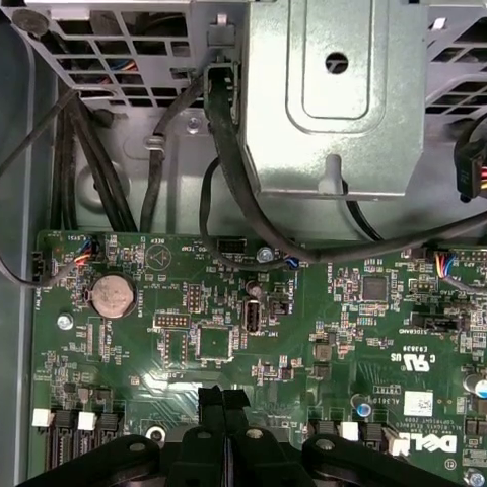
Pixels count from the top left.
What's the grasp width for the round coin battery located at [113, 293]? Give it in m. Maybe 0.022 m.
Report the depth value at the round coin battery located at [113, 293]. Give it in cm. I'd say 18.7 cm.
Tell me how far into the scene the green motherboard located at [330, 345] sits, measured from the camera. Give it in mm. It's roughly 186 mm from the lens.
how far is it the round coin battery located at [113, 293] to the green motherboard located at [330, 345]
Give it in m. I get 0.104 m.
